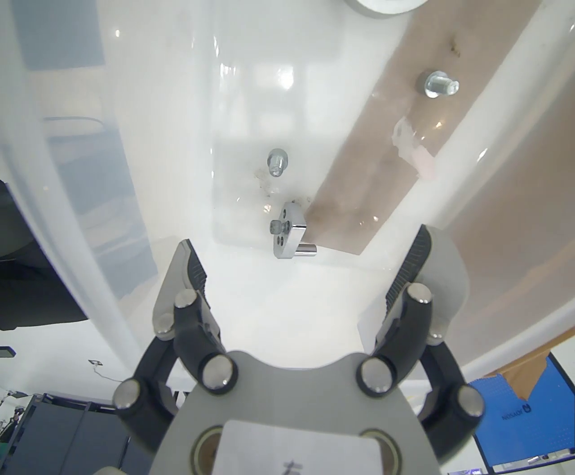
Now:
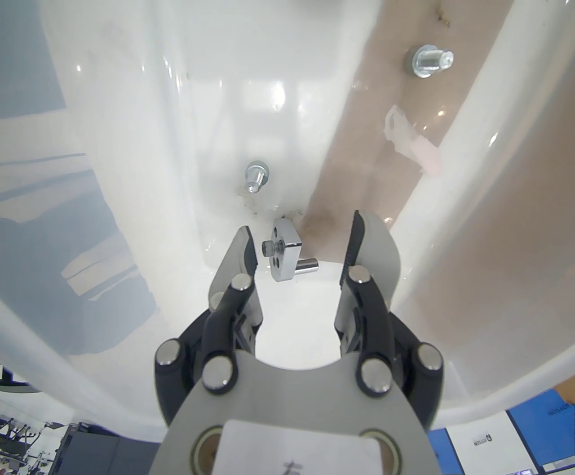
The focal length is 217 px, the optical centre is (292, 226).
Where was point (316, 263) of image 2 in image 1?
[315, 249]
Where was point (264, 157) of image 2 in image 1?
[285, 146]
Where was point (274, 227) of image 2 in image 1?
[284, 209]
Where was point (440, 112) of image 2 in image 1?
[438, 124]
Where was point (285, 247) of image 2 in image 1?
[292, 227]
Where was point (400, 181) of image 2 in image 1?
[398, 182]
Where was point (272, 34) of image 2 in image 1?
[311, 40]
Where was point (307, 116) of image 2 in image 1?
[329, 115]
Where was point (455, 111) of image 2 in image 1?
[452, 128]
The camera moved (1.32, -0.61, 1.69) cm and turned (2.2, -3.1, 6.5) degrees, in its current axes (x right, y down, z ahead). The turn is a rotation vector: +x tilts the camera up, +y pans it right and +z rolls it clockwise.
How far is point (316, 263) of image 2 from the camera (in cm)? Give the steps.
Match in image 1: (315, 249)
Lens distortion: small
With the camera's turn undone = (315, 249) rotated by (-2.2, 3.1, -6.5) degrees = (330, 254)
Disparity in x = 330 - 316 = 14 px
Pixels from centre = 330 - 292 = 38 px
Depth = (focal length * move right - pixels from centre * move ahead) / disparity = (217 * 1.32 - 38 * 1.69) / 14 = (286.44 - 64.22) / 14 = 222.22 / 14 = 15.9 cm
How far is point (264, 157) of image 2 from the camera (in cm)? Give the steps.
Match in image 1: (285, 146)
Lens distortion: small
With the camera's turn undone = (285, 146) rotated by (-2.2, 3.1, -6.5) degrees = (288, 156)
Disparity in x = 288 - 264 = 24 px
Pixels from centre = 288 - 292 = -4 px
Depth = (focal length * move right - pixels from centre * move ahead) / disparity = (217 * 1.32 - (-4) * 1.69) / 24 = (286.44 - (-6.76)) / 24 = 293.2 / 24 = 12.2 cm
